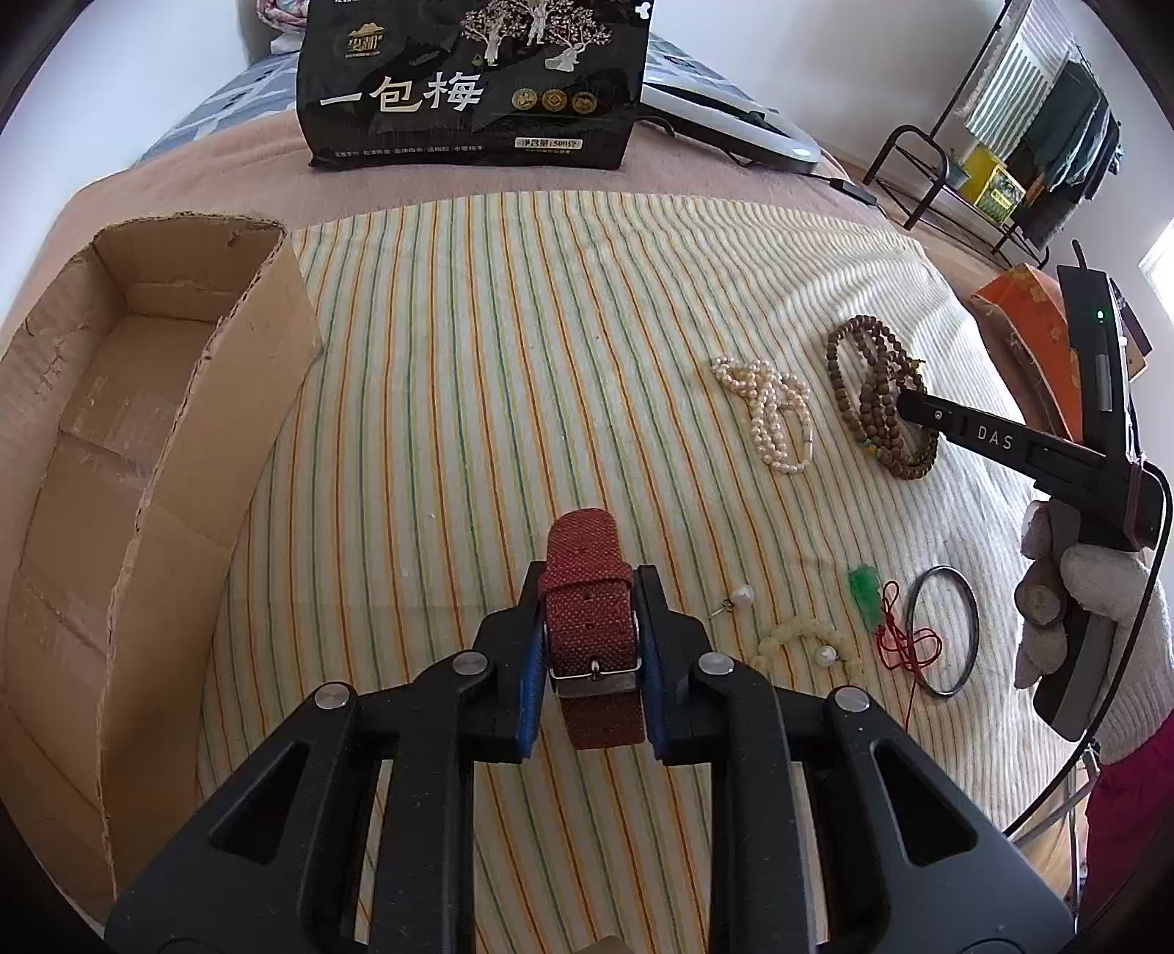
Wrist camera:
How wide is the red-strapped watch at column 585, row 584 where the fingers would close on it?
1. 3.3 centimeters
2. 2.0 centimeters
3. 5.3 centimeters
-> 2
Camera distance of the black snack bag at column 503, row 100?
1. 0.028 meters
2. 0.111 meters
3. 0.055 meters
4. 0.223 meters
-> 4
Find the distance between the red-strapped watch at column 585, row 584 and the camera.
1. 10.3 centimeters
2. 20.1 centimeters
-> 1
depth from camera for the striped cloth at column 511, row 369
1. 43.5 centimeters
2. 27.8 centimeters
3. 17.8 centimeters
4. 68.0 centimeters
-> 3
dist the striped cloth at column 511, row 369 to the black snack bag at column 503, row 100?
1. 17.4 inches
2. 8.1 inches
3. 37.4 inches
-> 2
